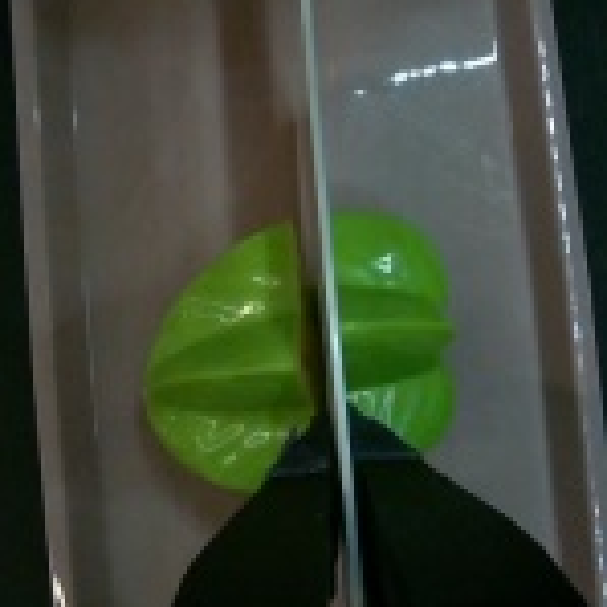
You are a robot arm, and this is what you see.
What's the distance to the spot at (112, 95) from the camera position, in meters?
0.189 m
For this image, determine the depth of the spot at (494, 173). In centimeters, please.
17.9 cm
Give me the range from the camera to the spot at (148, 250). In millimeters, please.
182 mm
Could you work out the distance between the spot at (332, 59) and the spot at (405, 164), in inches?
1.2 in
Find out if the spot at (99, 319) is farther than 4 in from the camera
yes
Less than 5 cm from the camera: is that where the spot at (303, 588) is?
no
